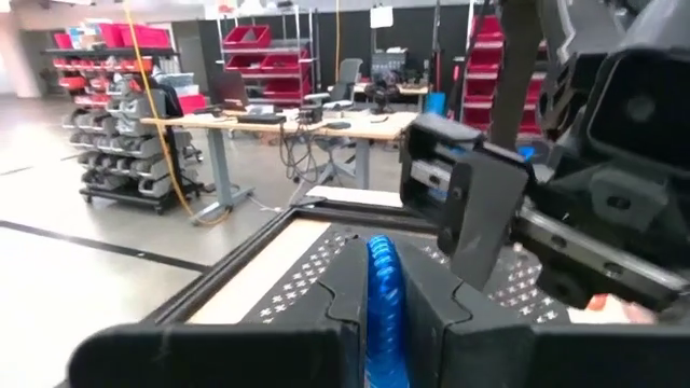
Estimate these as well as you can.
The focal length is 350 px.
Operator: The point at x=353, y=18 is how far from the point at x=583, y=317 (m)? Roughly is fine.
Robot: Roughly 3.98m.
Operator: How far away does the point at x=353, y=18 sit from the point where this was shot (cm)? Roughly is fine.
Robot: Approximately 380cm.
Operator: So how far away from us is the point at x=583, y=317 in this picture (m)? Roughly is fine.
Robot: It's roughly 0.43m from the lens.
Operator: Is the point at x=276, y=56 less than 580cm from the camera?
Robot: yep
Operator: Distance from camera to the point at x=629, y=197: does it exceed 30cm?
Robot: nope
